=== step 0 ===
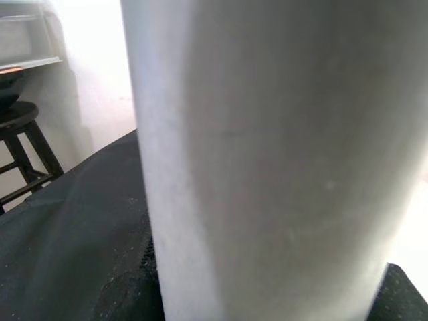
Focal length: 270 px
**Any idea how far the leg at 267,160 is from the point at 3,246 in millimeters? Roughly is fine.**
307 mm

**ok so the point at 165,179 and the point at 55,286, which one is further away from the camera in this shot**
the point at 55,286

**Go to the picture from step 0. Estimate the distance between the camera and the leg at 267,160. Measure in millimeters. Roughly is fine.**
49 mm

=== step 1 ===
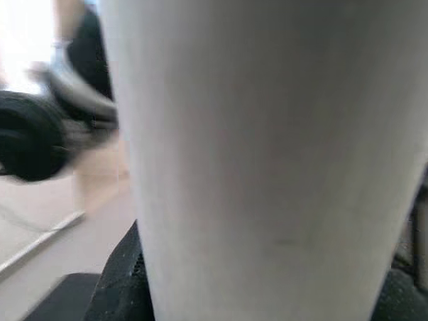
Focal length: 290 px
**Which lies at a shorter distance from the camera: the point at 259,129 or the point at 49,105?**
the point at 259,129

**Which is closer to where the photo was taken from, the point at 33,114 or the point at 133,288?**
the point at 133,288

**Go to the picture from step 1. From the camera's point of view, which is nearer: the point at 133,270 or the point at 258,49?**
the point at 258,49

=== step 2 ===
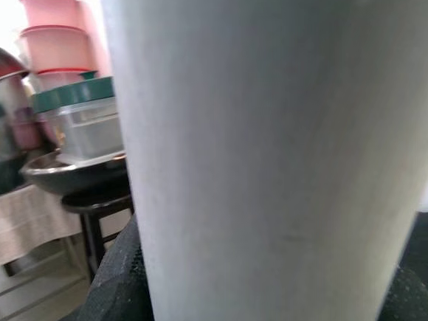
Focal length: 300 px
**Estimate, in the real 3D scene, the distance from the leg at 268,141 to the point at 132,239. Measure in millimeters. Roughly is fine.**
42 mm

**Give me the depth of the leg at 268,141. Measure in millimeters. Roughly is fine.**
47 mm

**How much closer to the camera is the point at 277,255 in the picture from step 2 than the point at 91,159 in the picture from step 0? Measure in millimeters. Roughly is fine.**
327 mm

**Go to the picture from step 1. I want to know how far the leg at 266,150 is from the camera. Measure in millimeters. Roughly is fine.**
46 mm

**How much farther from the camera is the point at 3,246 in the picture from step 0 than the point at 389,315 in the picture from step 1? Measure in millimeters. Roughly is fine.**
195 mm

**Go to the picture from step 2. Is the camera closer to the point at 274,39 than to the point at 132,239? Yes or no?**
yes

